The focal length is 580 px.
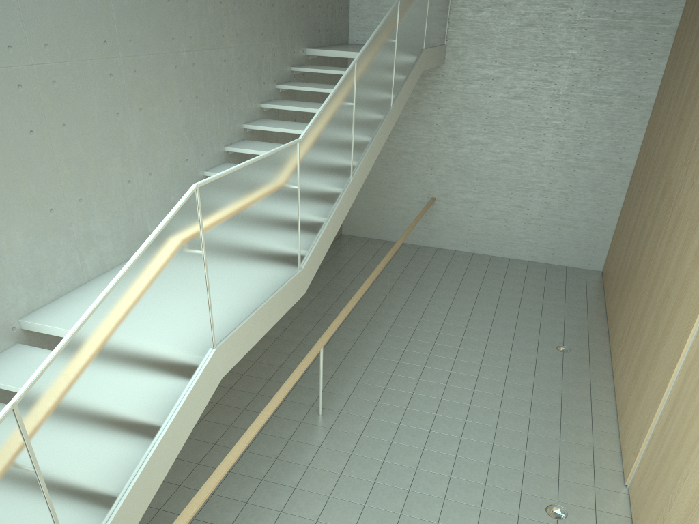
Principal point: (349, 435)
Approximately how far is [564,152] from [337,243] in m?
3.99

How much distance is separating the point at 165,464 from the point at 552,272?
27.3 ft

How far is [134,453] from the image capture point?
3172 mm

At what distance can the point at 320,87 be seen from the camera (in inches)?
279

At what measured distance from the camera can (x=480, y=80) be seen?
8.93m

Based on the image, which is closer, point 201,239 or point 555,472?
point 201,239

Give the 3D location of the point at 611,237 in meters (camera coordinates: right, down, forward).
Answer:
(4.34, -3.29, 9.60)

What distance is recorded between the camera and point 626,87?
844 cm

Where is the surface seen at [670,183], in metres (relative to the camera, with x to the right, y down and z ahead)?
(3.47, -2.73, 6.26)

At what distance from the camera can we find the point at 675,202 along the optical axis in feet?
19.2

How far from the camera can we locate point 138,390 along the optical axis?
3.09 meters

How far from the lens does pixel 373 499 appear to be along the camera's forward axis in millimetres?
5110

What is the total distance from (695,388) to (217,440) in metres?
4.10

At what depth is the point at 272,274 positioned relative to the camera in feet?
14.6

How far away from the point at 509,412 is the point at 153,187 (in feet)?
13.7

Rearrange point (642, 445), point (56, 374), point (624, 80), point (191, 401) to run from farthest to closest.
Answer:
point (624, 80), point (642, 445), point (191, 401), point (56, 374)

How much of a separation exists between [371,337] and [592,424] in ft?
9.66

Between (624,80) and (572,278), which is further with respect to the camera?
(572,278)

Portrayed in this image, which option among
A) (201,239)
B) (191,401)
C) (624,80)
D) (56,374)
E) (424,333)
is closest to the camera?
(56,374)

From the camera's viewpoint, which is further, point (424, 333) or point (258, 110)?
point (424, 333)

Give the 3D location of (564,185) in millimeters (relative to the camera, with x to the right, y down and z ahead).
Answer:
(3474, -4052, 9385)

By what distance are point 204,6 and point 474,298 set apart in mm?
5046

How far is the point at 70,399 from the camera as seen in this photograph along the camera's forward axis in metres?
2.60
